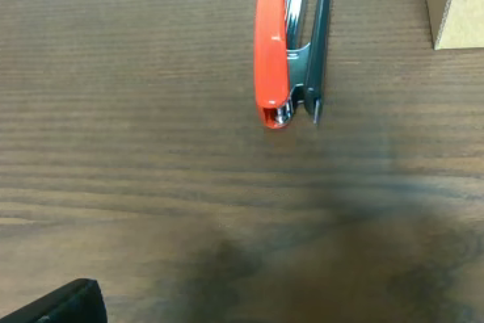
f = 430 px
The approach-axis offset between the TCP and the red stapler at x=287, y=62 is 12.8 centimeters.
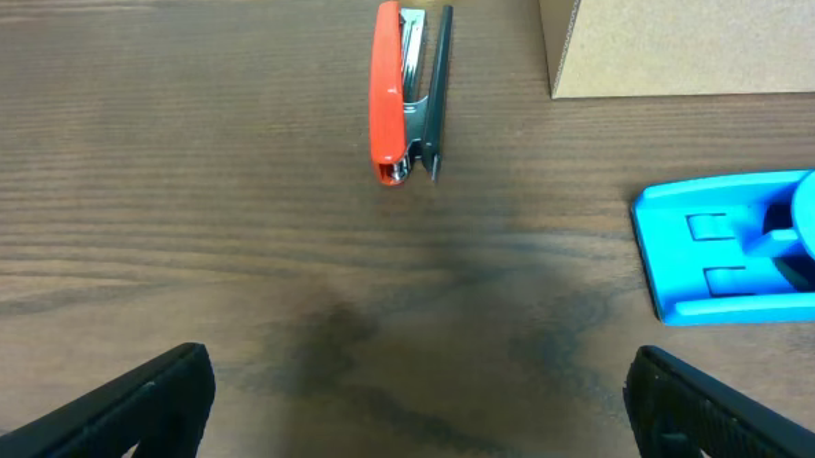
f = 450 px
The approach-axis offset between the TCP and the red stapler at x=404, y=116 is 12.8 centimeters.
